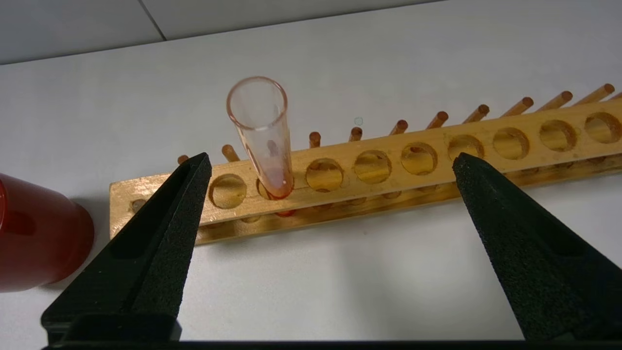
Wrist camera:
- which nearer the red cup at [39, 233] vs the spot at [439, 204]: The red cup at [39, 233]
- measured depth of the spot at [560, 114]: 20 centimetres
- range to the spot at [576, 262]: 7 centimetres
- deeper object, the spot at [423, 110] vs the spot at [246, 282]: The spot at [423, 110]
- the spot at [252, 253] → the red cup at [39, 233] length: 15 centimetres
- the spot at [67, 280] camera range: 26 centimetres
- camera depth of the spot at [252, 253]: 27 centimetres
